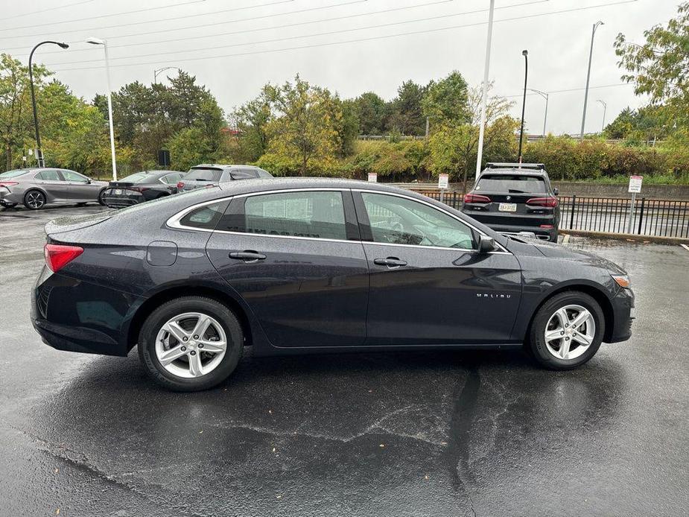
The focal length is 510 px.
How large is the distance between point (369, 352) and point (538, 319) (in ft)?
4.79

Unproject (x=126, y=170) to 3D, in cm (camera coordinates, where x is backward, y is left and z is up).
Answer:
(-5788, 2463, 1000)

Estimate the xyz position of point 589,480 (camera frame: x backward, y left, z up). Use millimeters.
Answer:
(-2904, -1393, -1259)

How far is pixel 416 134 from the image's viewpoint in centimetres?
7688

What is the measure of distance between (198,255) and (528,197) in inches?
291

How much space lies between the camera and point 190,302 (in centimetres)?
377

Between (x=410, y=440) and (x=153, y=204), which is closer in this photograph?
(x=410, y=440)

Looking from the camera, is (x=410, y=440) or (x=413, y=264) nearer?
(x=410, y=440)

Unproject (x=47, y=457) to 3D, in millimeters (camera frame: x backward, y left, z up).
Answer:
(-3039, 1768, -1181)

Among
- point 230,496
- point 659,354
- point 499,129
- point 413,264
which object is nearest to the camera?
point 230,496

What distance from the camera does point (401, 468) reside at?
298 centimetres

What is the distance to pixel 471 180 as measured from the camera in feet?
128

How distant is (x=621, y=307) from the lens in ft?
14.6

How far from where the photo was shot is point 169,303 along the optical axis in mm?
3771

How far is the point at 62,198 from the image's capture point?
747 inches

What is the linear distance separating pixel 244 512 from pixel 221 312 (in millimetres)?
1576

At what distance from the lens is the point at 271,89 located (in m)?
39.2

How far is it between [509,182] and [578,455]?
729 cm

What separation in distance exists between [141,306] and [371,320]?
1.73 metres

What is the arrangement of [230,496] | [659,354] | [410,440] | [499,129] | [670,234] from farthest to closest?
1. [499,129]
2. [670,234]
3. [659,354]
4. [410,440]
5. [230,496]

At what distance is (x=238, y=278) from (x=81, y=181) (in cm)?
1879

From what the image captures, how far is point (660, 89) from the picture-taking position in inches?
805

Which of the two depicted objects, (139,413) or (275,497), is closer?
(275,497)
